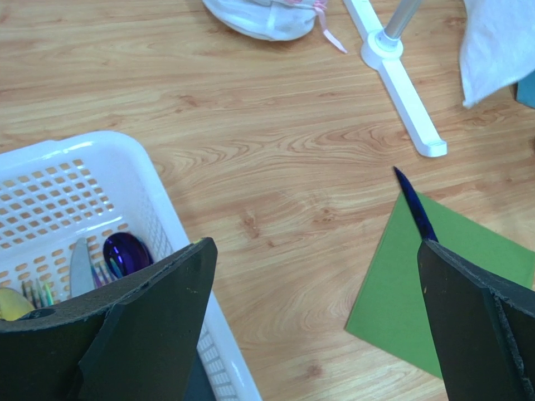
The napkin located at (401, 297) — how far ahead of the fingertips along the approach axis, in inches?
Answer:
The napkin located at (401, 297): 4.1 in.
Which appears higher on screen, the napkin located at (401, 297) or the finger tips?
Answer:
The finger tips are higher in the camera image.
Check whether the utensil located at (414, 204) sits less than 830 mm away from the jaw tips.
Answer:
Yes
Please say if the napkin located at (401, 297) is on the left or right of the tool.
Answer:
right
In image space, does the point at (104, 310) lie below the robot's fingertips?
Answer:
Yes.
